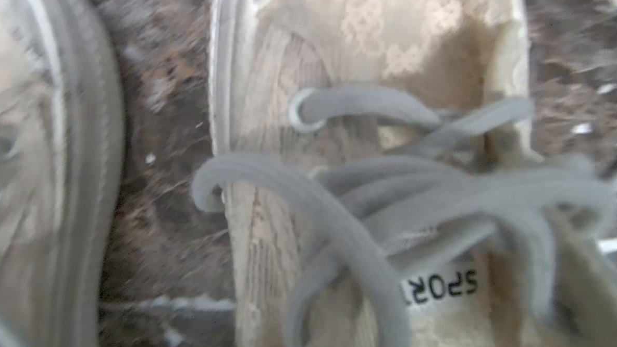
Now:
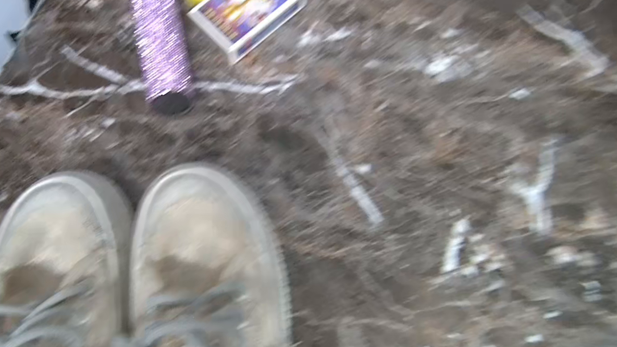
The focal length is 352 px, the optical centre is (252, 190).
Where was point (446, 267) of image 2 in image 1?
hidden
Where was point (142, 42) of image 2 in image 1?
out of view
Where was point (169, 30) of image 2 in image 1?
out of view
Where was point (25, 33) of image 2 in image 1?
out of view
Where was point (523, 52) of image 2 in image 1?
out of view
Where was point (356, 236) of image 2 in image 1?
hidden
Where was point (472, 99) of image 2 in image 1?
out of view
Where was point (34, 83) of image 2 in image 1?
out of view
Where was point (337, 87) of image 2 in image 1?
out of view
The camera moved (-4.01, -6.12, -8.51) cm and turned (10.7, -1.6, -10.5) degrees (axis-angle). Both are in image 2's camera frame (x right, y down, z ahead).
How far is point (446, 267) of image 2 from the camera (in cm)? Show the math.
In image 1: hidden, so can't triangulate
Depth by eye ≈ 24.6 cm
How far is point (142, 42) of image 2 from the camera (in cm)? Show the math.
In image 1: out of view, so can't triangulate
Depth by eye ≈ 29.2 cm
